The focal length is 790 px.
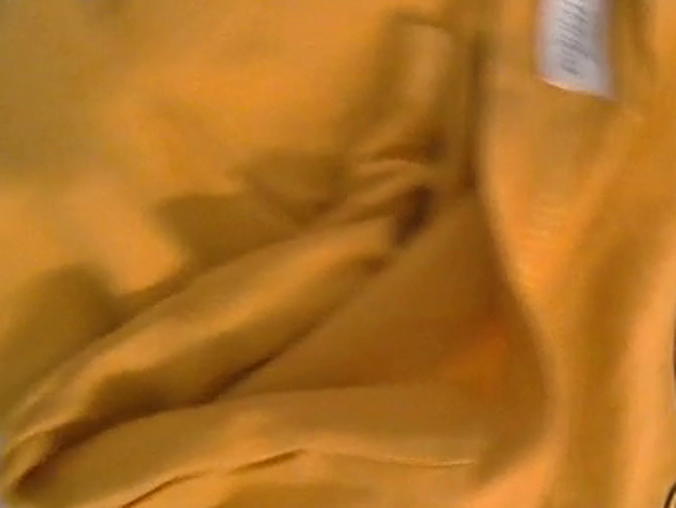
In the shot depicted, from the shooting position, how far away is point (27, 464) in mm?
161

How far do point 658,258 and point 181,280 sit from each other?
12.3 cm

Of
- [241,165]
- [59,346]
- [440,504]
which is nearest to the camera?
[440,504]

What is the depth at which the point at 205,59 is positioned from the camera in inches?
7.64

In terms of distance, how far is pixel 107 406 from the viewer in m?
0.164

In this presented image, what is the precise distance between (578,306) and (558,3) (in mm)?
80

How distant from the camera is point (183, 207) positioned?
180mm

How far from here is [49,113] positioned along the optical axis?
169 millimetres

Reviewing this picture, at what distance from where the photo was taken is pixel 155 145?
179 mm

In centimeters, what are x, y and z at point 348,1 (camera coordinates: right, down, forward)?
(0.3, -6.4, 20.6)

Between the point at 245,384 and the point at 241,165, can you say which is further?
the point at 241,165

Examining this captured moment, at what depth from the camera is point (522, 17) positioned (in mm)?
201

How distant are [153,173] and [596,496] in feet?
0.419

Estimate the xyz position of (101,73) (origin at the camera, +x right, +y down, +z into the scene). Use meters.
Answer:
(-0.049, -0.037, 0.175)

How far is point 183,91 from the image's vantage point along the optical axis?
0.629 feet

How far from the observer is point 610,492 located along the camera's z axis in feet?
0.604

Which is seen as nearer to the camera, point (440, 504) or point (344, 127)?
point (440, 504)

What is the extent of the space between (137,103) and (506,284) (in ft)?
0.293

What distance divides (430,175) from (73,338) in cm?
8.8

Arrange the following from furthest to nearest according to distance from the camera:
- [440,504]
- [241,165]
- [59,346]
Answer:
[241,165], [59,346], [440,504]

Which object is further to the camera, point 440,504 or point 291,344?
point 291,344

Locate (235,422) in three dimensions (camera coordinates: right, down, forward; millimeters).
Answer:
(-19, 32, 152)

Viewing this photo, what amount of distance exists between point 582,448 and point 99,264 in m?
0.120
